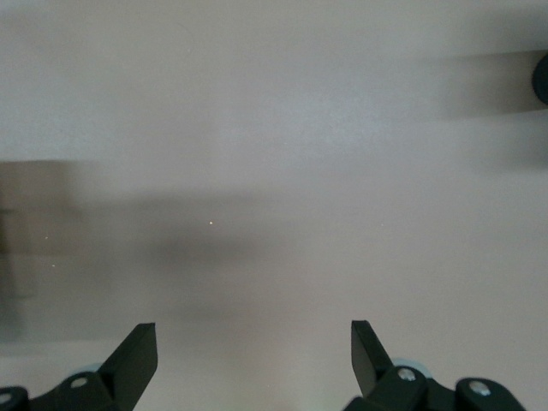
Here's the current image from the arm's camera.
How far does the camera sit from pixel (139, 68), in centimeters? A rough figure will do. 56 centimeters.
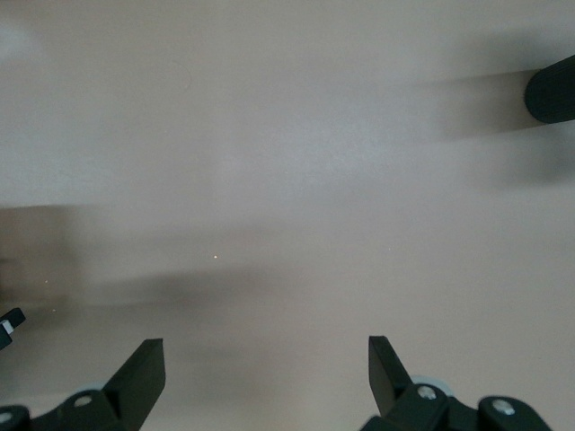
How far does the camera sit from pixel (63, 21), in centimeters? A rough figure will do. 58 centimeters.
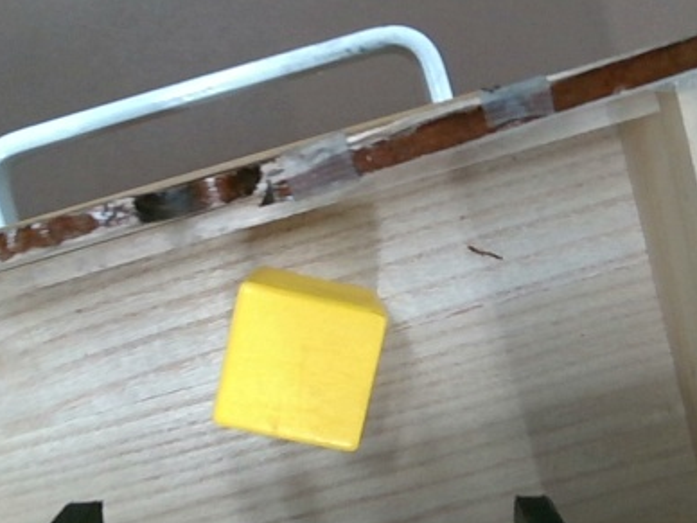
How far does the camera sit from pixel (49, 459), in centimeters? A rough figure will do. 28 centimeters.
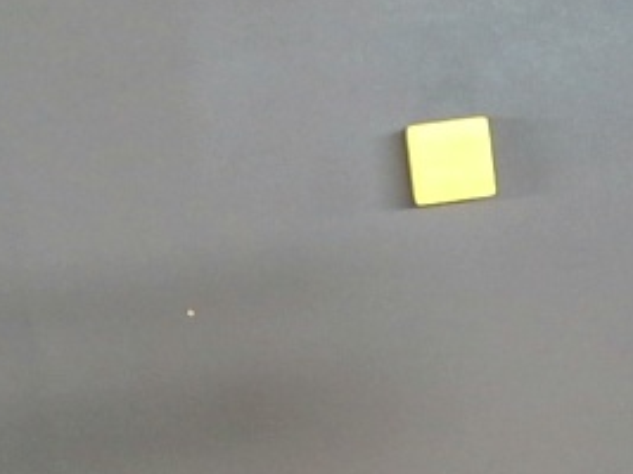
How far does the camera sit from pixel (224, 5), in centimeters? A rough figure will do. 60 centimeters.
